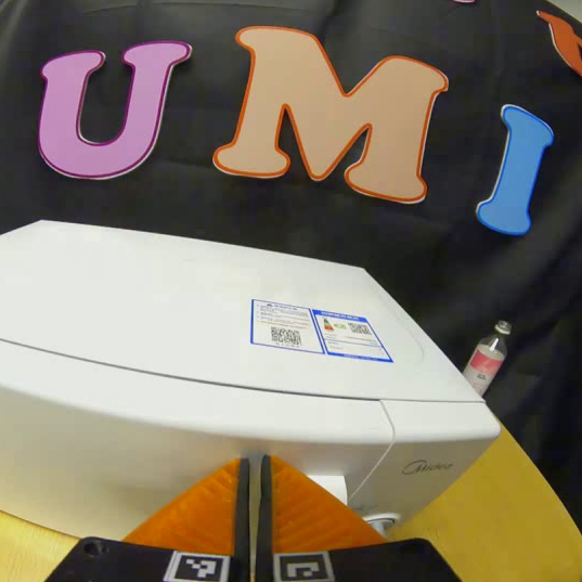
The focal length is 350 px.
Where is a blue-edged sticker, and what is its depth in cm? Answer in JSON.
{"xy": [327, 330], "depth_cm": 20.1}
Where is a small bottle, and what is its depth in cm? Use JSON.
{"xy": [488, 356], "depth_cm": 45.6}
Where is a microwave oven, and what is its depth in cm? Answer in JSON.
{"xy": [149, 366], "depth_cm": 13.8}
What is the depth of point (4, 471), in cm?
13.9
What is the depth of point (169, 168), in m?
0.506
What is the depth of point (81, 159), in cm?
50.8
